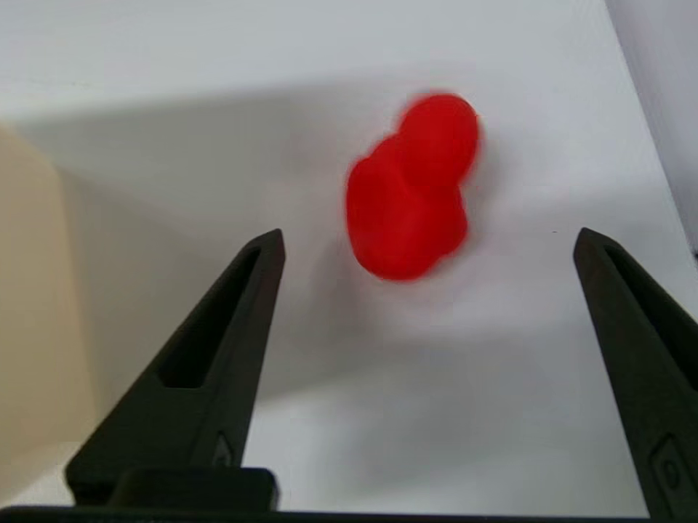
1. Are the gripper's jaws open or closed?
The gripper's jaws are open.
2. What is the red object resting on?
It is resting on a plain white surface.
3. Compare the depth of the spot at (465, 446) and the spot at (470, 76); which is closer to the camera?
The spot at (465, 446).
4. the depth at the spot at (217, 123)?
17.8 cm.
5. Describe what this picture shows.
A blurry, rounded red object sits on a white surface ahead of two black gripper jaws, with a beige object at the left edge.
